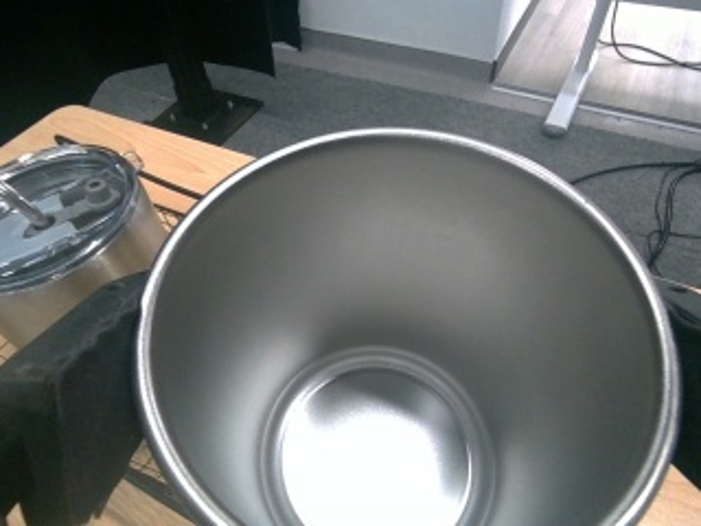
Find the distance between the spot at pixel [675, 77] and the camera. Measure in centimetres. Around 163.3 cm.
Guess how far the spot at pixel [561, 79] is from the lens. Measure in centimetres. It's roughly 165.1 cm from the lens.
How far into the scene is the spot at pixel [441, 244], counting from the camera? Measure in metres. Somewhere near 0.100 m.
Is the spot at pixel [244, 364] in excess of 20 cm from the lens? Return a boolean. false
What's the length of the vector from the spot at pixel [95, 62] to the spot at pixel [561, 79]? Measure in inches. It comes to 58.6 in.
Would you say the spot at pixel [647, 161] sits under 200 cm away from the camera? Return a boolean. true
